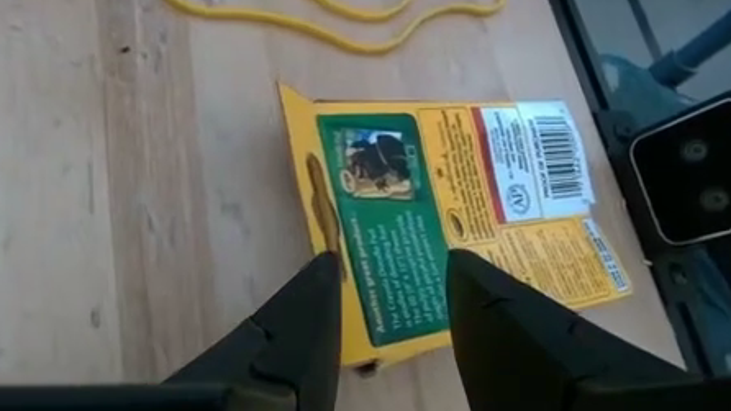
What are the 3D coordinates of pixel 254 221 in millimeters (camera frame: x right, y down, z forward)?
(-29, 4, 138)

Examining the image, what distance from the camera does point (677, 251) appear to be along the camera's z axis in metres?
0.199

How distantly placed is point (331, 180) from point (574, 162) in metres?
0.093

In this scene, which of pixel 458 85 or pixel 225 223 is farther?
pixel 458 85

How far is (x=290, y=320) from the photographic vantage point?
75 mm

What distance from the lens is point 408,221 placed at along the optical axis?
5.63 inches

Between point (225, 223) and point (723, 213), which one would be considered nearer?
point (225, 223)

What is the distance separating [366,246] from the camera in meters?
0.133

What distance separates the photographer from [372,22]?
18.1 cm

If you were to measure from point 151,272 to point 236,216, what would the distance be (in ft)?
0.083

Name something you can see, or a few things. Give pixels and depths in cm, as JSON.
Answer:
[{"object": "card box", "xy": [449, 231], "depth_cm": 15.0}]

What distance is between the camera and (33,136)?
119 mm

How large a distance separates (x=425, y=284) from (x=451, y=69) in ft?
0.292

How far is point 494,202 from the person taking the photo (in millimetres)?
162

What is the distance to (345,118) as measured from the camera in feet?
0.470

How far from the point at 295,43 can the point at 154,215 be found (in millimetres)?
71

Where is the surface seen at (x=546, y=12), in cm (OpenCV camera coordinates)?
(7.9, -8.5, 23.2)
